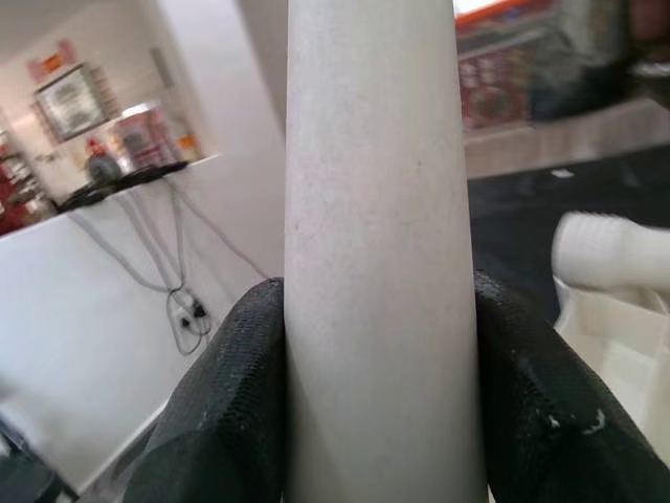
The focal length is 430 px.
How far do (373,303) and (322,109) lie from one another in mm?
34

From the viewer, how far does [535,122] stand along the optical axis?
3.200 ft

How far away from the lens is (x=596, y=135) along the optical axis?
0.888 meters

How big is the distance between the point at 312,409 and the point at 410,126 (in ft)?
0.161

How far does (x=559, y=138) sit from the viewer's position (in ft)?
3.016

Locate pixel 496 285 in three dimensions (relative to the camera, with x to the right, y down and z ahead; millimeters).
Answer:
(31, 7, 80)

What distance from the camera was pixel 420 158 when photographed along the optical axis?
69 mm

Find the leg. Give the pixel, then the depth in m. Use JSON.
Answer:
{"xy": [378, 253], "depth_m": 0.067}

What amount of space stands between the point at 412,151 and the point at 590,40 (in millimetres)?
1074

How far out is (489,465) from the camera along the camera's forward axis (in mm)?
71

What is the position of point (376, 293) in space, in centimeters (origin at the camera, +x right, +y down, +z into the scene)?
(0.6, 0.7, 6.6)

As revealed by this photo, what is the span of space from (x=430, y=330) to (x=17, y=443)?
4.522ft

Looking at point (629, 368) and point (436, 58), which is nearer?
point (436, 58)

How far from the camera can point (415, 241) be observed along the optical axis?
0.068 meters

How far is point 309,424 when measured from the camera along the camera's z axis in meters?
0.068

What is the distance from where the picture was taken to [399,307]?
6.6 centimetres

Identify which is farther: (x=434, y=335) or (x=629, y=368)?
(x=629, y=368)
